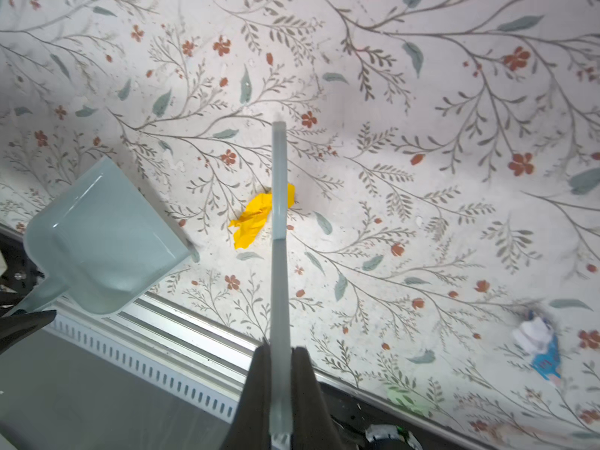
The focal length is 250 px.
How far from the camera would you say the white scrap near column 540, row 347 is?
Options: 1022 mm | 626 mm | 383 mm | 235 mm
235 mm
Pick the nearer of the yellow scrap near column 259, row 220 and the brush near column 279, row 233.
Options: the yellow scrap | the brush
the brush
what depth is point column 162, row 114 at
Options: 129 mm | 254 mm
254 mm
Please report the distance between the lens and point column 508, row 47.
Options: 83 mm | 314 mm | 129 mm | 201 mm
201 mm
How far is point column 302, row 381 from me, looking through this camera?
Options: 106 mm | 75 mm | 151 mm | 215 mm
75 mm
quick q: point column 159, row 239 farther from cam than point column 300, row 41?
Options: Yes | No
Yes
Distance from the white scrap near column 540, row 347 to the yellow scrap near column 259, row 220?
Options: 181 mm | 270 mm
270 mm
